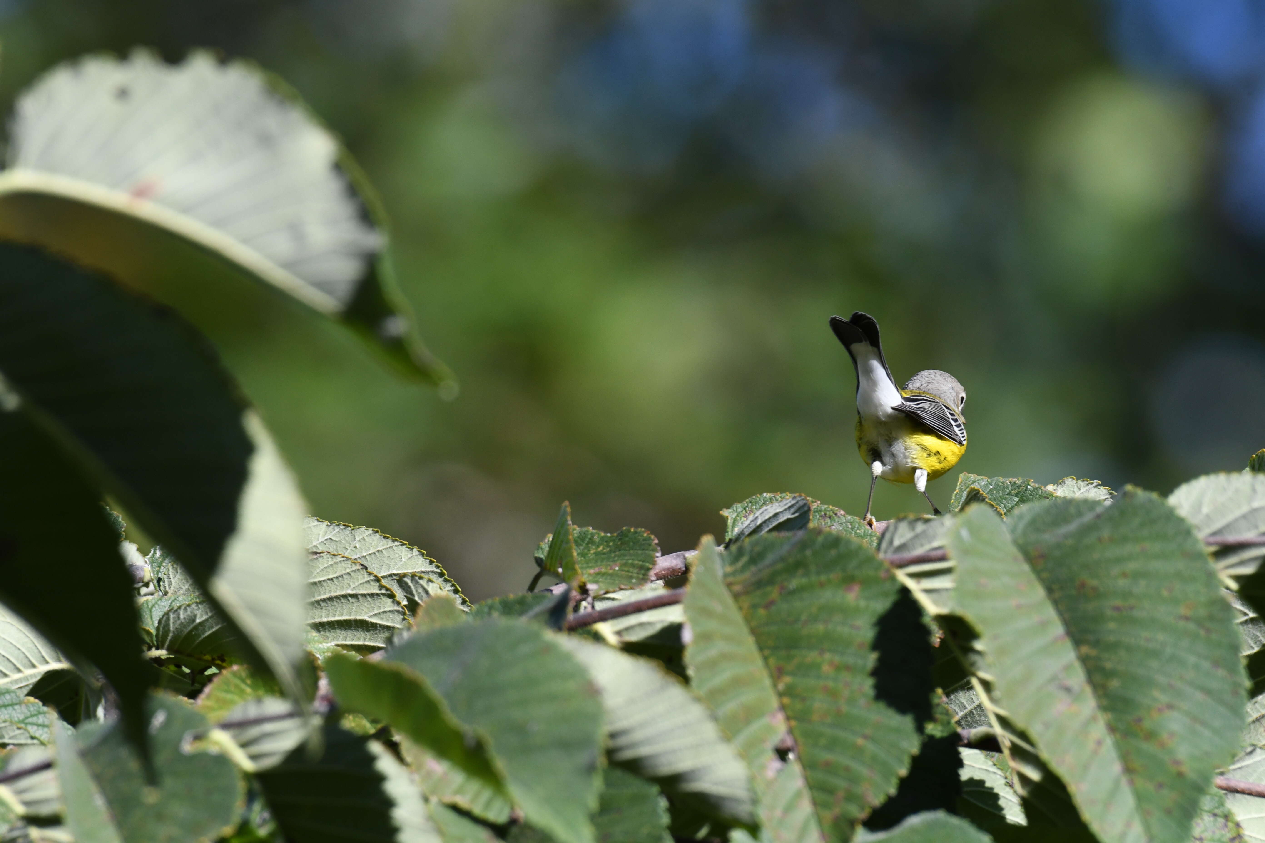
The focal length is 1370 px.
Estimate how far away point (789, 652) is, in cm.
51.4
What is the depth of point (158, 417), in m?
0.466
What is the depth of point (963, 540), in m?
0.515
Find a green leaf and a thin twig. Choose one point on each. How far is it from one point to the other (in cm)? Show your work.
Green leaf: at (666, 733), depth: about 49.5 cm
Thin twig: at (625, 609), depth: about 53.6 cm
Gap across the image: about 4.2 cm
Depth gap = 53.6 - 49.5 = 4.1 cm
Total distance = sqrt(gap across the image^2 + depth gap^2) = sqrt(4.2^2 + 4.1^2) = 5.9 cm
